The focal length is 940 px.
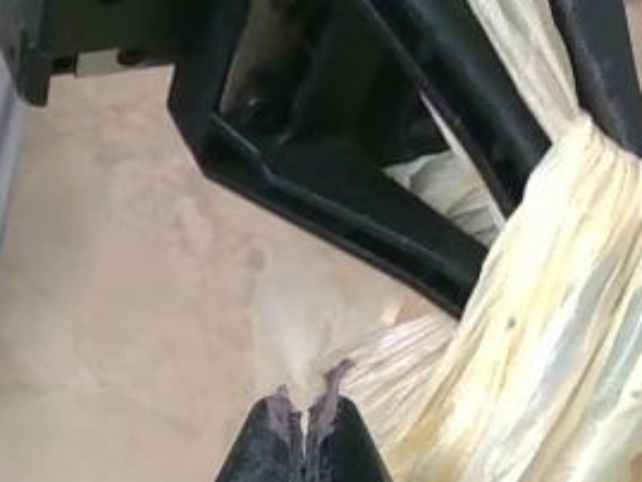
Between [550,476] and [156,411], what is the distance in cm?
36.6

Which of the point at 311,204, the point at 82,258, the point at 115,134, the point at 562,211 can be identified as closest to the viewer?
the point at 562,211

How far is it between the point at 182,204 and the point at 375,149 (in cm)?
40.2

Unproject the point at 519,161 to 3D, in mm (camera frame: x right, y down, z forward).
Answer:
(24, -10, 113)

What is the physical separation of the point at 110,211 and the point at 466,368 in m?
0.459

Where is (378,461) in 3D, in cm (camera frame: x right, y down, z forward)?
(0.5, 1.8, 8.2)

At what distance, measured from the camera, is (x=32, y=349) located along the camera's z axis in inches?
18.68

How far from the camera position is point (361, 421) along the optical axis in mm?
88

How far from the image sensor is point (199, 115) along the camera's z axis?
15.6 centimetres

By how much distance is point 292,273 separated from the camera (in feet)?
1.662

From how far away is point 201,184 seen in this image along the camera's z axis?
557 millimetres

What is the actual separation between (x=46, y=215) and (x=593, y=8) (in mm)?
465

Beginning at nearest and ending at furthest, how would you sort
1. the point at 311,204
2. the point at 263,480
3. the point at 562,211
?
the point at 263,480
the point at 562,211
the point at 311,204

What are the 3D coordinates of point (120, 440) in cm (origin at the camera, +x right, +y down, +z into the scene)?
(-9.1, 9.0, 43.8)

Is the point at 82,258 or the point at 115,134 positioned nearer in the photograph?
the point at 82,258

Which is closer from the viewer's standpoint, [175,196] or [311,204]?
[311,204]

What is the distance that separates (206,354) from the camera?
471 millimetres

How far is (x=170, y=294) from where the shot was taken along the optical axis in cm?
49.8

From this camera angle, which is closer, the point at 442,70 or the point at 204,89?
the point at 442,70

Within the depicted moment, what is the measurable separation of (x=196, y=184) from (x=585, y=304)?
1.552 feet

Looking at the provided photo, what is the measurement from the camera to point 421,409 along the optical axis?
10.9 cm

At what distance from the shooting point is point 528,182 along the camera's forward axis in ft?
0.343

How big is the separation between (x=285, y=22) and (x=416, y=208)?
3.4cm
